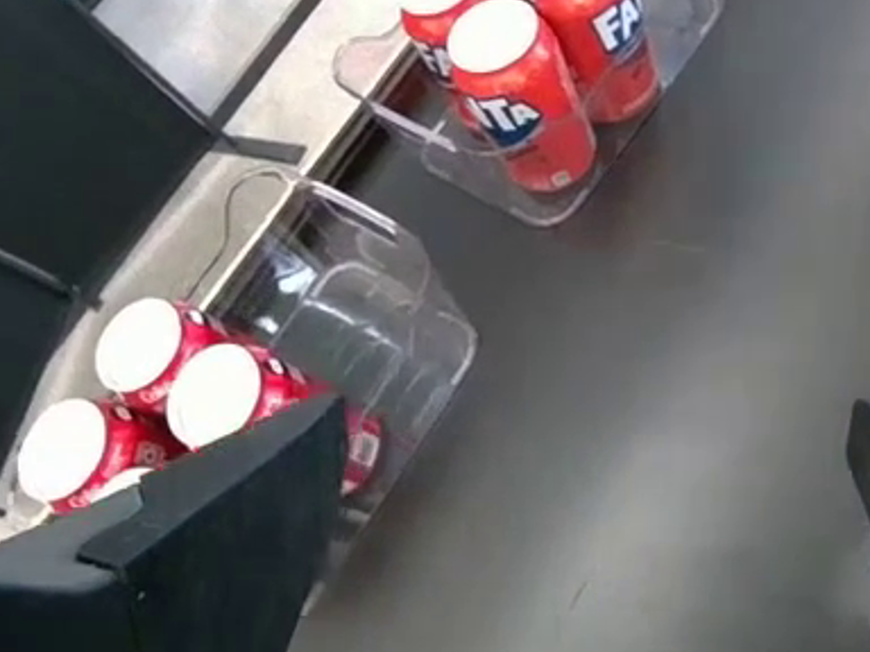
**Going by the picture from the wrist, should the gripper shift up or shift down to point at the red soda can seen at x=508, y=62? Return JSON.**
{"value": "up"}

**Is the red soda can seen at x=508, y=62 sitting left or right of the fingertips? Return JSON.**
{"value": "left"}

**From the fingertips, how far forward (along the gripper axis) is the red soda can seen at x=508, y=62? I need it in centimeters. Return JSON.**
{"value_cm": 33.6}

